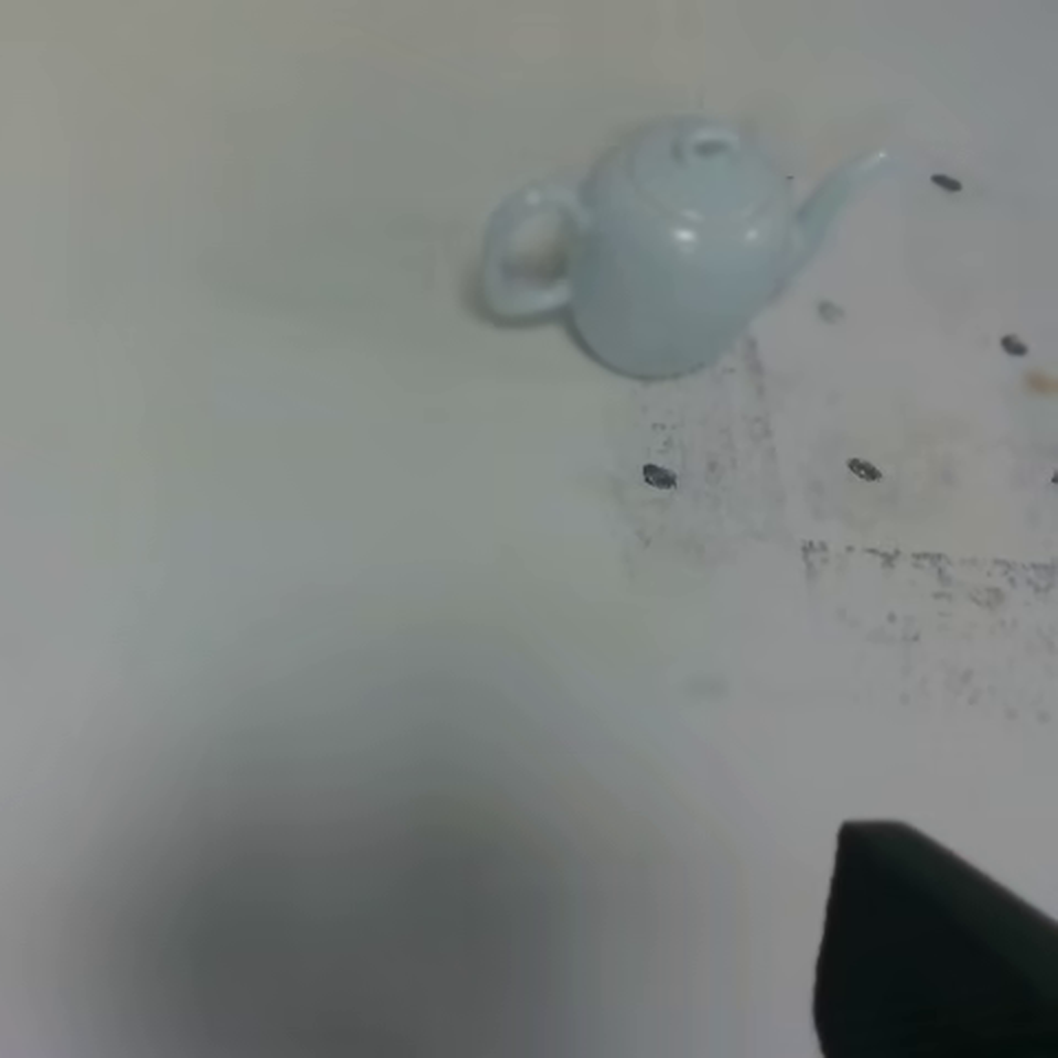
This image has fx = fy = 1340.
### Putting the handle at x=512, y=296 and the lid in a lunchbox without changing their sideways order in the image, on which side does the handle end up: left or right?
left

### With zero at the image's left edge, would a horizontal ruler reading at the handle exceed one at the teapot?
no

